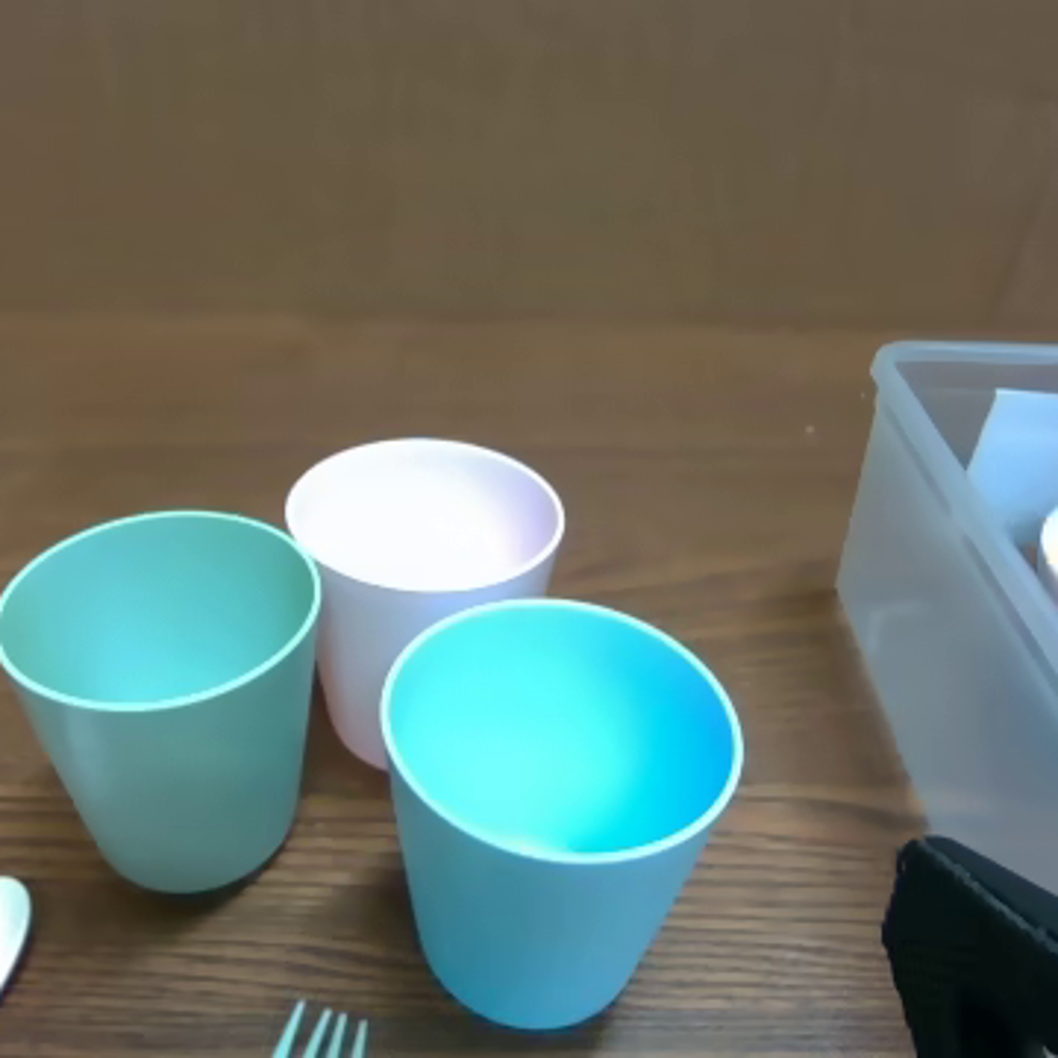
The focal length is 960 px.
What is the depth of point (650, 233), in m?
0.56
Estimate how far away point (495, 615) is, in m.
0.23
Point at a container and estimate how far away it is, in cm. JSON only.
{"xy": [1018, 424], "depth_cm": 33.2}
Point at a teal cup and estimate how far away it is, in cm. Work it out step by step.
Location: (154, 618)
Edges: (110, 524), (278, 847)
Apparent size = sqrt((278 - 110)^2 + (847 - 524)^2) = 364 px
Real size ≈ 9.9 cm
Distance = focal length * real size / apparent size = 960 * 9.9 / 364 = 26.1 cm
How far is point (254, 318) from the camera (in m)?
0.58
